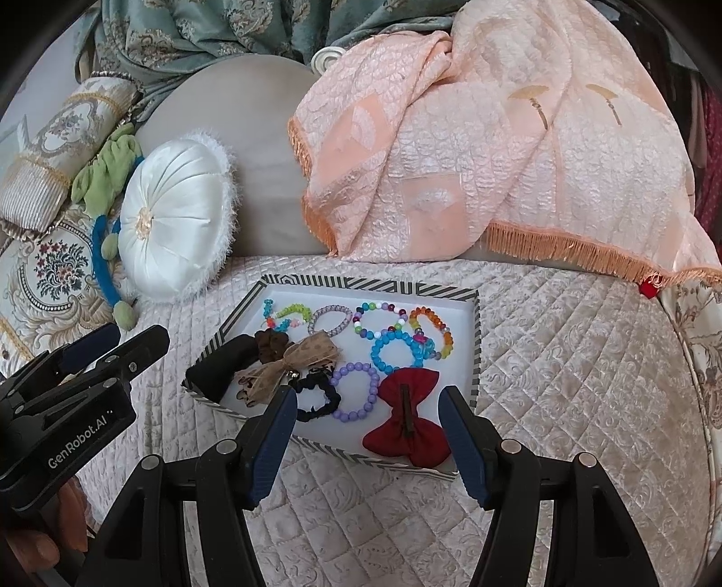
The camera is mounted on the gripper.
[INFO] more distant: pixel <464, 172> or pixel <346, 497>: pixel <464, 172>
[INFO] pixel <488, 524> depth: 7 inches
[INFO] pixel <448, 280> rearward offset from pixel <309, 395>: 4 inches
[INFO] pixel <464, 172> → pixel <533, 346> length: 10 inches
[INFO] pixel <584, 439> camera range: 8 inches
